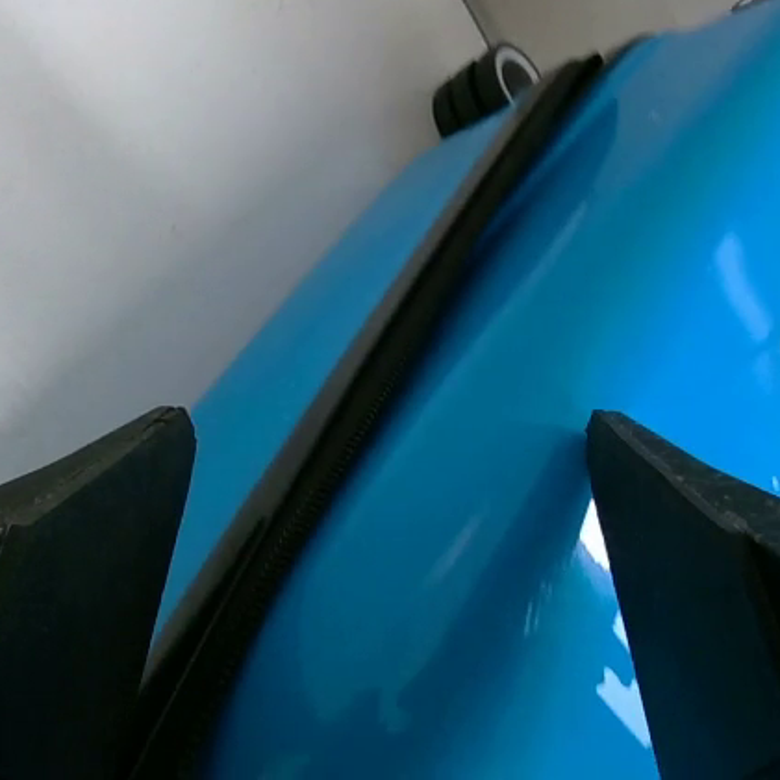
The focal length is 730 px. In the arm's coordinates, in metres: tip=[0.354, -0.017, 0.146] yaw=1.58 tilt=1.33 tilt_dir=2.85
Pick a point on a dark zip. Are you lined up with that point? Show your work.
Dark zip: at (230, 599)
Where the gripper would land if lowered vertically: (390, 424)
Error right in the image ≈ -0.026 m
Error up in the image ≈ -0.034 m
Image right, in the arm's axes = (cos(yaw), sin(yaw)) = (cos(1.58), sin(1.58)) = (-0.009, 1.000)
Image up, in the arm's axes = (-sin(yaw), cos(yaw)) = (-1.000, -0.009)
Move = error right × image right + error up × image up = -0.026 × (-0.009, 1.000) + (-0.034) × (-1.000, -0.009) = (0.034, -0.026) m
Goal = tip + move = (0.354, -0.017) + (0.034, -0.026) = (0.388, -0.043) m
Length of the move = √(0.034² + (-0.026)²) = 0.043 m
Lined up (within 0.02 m)? 0.043 ≥ 0.02, so no
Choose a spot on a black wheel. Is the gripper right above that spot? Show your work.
Black wheel: at (484, 86)
Where the gripper would land if lowered vertically: (390, 424)
Error right in the image ≈ 0.176 m
Error up in the image ≈ 0.226 m
Image right, in the arm's axes = (cos(yaw), sin(yaw)) = (cos(1.58), sin(1.58)) = (-0.009, 1.000)
Image up, in the arm's axes = (-sin(yaw), cos(yaw)) = (-1.000, -0.009)
Move = error right × image right + error up × image up = 0.176 × (-0.009, 1.000) + 0.226 × (-1.000, -0.009) = (-0.228, 0.174) m
Goal = tip + move = (0.354, -0.017) + (-0.228, 0.174) = (0.126, 0.157) m
Length of the move = √((-0.228)² + 0.174²) = 0.287 m
Lined up (within 0.02 m)? 0.287 ≥ 0.02, so no
